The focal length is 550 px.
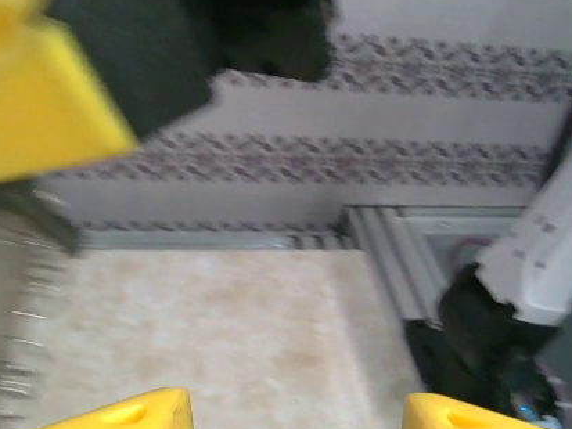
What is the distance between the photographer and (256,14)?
0.482ft

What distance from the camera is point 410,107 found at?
676 millimetres

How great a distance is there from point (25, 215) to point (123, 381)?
0.40 metres

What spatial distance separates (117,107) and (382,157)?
2.035 feet

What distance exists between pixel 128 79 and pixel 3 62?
2.5cm

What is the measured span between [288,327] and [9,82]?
0.49 m

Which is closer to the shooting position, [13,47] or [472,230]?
[13,47]

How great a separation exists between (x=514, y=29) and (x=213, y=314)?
0.47 meters

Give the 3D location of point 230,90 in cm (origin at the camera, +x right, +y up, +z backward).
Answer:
(-6.4, 14.3, -63.1)

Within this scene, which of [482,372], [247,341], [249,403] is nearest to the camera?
[482,372]

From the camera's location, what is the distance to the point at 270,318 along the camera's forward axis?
57.4 cm

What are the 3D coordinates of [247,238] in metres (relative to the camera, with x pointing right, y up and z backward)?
(-0.052, -0.032, -0.734)

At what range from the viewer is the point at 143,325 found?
548 mm

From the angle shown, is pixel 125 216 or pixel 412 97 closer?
pixel 412 97

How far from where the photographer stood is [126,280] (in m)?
0.60

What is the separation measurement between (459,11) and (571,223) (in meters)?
0.33

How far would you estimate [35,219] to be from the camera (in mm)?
138

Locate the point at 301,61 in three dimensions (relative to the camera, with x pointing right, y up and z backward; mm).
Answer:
(4, 42, -151)

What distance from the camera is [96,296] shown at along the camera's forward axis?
1.878ft

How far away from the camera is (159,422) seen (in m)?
0.08

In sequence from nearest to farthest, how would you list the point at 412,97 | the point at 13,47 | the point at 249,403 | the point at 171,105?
the point at 13,47 → the point at 171,105 → the point at 249,403 → the point at 412,97

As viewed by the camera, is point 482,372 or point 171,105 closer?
point 171,105

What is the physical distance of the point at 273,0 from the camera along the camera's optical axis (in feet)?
0.47
